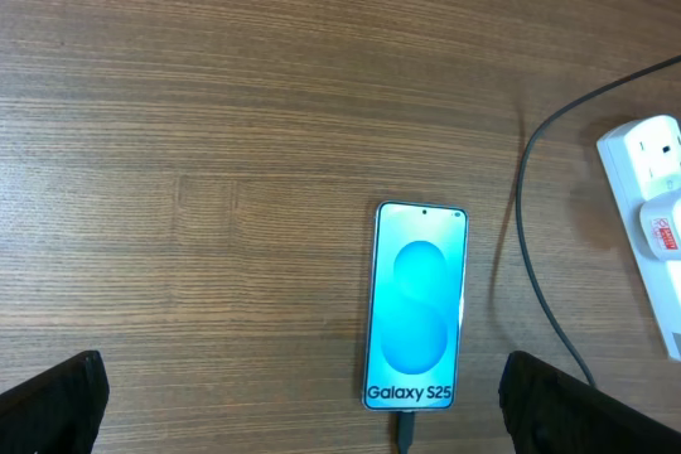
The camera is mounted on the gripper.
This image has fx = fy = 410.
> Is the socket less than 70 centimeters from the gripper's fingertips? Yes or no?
Yes.
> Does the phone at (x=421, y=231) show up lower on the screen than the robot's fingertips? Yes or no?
No.
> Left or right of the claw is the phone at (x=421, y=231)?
Easy: right.
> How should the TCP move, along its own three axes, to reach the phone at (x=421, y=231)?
Go 8.1 centimeters right, 5.8 centimeters down and 19.0 centimeters forward.
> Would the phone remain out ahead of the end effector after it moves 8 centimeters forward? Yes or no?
Yes.
